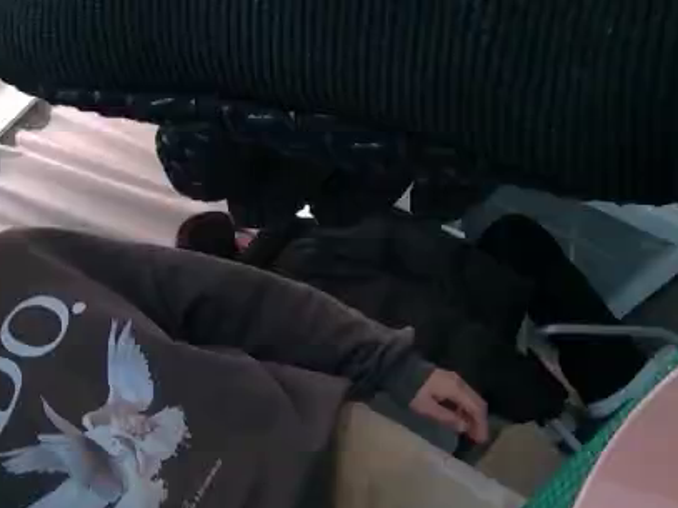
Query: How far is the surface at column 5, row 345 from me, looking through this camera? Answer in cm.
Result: 63.4
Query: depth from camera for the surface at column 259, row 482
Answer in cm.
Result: 65.4
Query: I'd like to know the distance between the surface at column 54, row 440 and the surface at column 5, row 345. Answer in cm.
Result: 11.2
